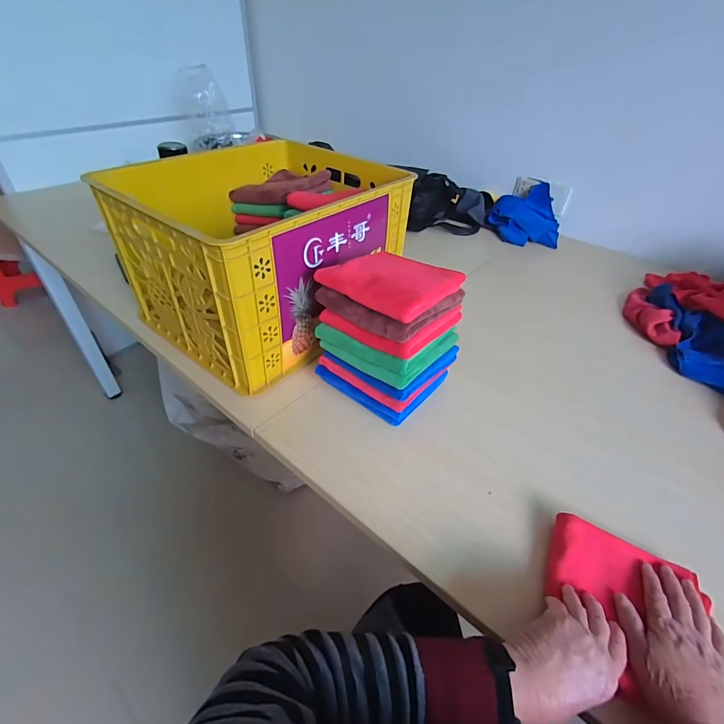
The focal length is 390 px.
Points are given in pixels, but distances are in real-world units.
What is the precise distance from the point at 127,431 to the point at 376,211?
1744 mm

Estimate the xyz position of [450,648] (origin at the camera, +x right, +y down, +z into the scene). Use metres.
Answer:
(0.078, 0.254, 0.343)

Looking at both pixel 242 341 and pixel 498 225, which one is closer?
pixel 242 341

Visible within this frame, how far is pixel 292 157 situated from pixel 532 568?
1.01 m

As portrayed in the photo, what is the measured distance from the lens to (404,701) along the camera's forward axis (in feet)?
1.01

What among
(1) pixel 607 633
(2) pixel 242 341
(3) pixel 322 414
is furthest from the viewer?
(3) pixel 322 414

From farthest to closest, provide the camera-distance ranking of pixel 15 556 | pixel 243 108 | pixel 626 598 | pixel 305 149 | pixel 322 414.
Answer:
pixel 243 108
pixel 15 556
pixel 305 149
pixel 322 414
pixel 626 598

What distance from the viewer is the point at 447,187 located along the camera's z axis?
4.900 ft

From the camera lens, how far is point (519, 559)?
49.0 centimetres

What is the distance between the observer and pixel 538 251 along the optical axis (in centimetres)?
134.3

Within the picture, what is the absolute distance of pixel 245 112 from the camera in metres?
2.21

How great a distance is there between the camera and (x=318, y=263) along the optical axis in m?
0.65

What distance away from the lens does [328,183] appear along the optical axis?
0.93m

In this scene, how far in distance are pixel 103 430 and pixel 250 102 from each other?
1948mm

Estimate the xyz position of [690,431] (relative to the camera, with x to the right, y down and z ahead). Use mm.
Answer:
(572, 122, 673)

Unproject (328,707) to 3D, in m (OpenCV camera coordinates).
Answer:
(-0.025, 0.260, 0.292)

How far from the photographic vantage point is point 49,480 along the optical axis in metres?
1.82

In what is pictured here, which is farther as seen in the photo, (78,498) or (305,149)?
(78,498)

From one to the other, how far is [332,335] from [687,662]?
551 millimetres

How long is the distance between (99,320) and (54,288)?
0.56m

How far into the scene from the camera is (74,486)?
5.976ft

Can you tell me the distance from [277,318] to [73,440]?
70.95 inches
